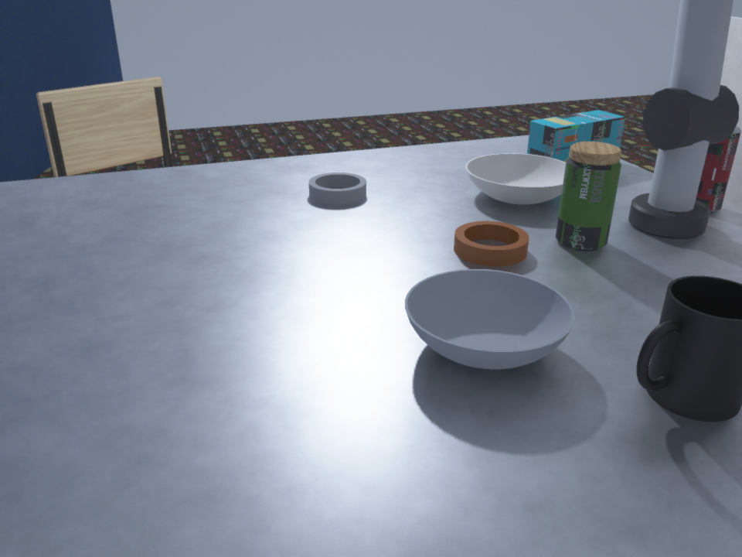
Between the jar at x=588, y=196 and point x=30, y=160, the one that comes first in depth is the jar at x=588, y=196.
The camera sees the bowl at x=488, y=317 at a depth of 0.749 meters.
The straight-line distance between the jar at x=588, y=196 and the bowl at x=488, y=317 is 0.258 meters.
Between the mug at x=696, y=350 and point x=30, y=160, the distance is 4.163 meters.
